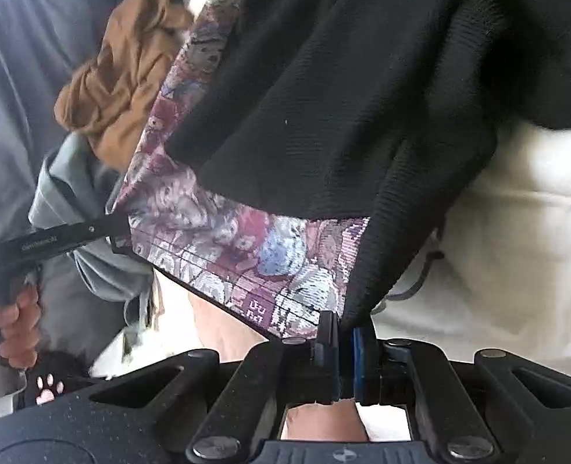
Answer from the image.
What's the distance between the point at (564,350) and the point at (513,250) in cm? Reply in plain English. Answer: From the point at (564,350) to the point at (513,250) it is 5.2 centimeters.
the camera and the point at (6,73) less than 30 centimeters apart? (yes/no) Answer: no
Figure out whether the point at (34,86) or the point at (536,18) is nearer the camera. Reply in plain English. Answer: In the comparison between the point at (536,18) and the point at (34,86), the closer to the camera is the point at (536,18).
Say the depth of the point at (537,296). Give it in cm. Reply in plain English. Answer: The point at (537,296) appears at a camera distance of 16.5 centimeters.
Length of the straight line joining the point at (6,73) and the point at (34,86) in cm? Reply in plain English. Answer: The point at (6,73) and the point at (34,86) sit about 6.7 centimeters from each other.
